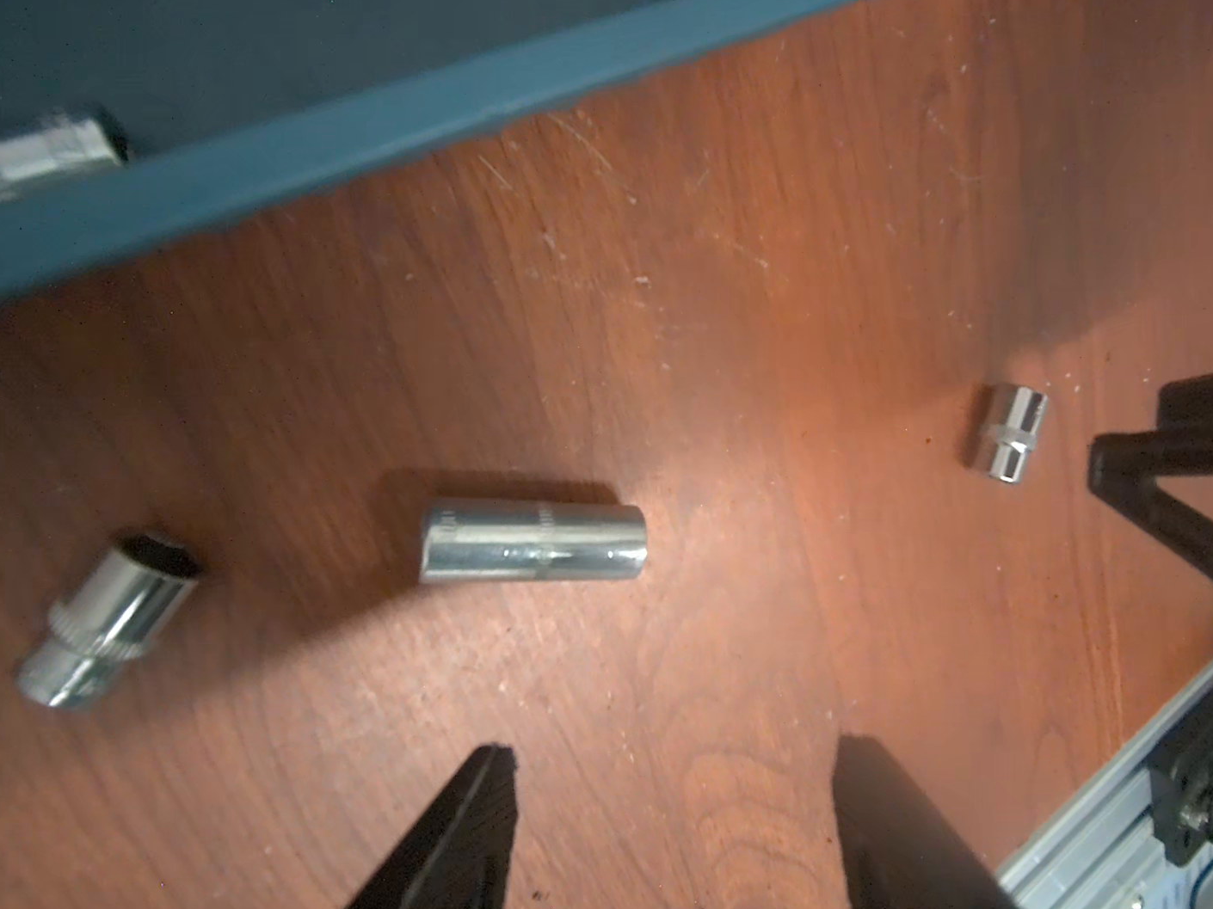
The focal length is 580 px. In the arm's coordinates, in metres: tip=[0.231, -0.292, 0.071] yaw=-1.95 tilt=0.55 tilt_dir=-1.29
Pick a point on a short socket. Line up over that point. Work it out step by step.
Short socket: at (111, 619)
Going straight down, the gripper lands at: (585, 606)
Gap right in the picture ≈ -0.084 m
Gap up in the picture ≈ 0.021 m (as if seen from straight overhead; perspective puts the point's pixel below the landing spot)
Picture right, in the arm's axes = (cos(yaw), sin(yaw)) = (cos(-1.95), sin(-1.95)) = (-0.370, -0.929)
Picture up, in the arm's axes = (-sin(yaw), cos(yaw)) = (0.929, -0.370)
Move = gap right × picture right + gap up × picture up = -0.084 × (-0.370, -0.929) + 0.021 × (0.929, -0.370) = (0.051, 0.070) m
Goal = tip + move = (0.231, -0.292) + (0.051, 0.070) = (0.282, -0.222) m
Length of the move = √(0.051² + 0.070²) = 0.087 m
Lined up before the move (within 0.02 m)? 0.087 ≥ 0.02, so no
